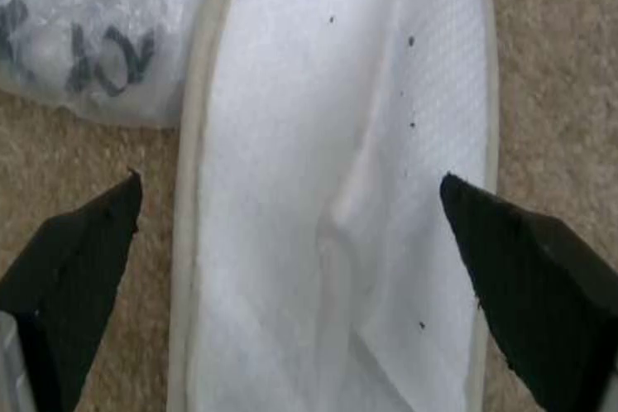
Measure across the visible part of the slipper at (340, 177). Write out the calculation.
Physical size ~ 11.0 cm
Opposite edges: (177, 171), (496, 184)
Size in pixels = sqrt((496 - 177)**2 + (184 - 171)**2) = 319 px
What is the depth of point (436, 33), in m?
0.131
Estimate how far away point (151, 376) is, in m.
0.136
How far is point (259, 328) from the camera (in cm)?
11.0
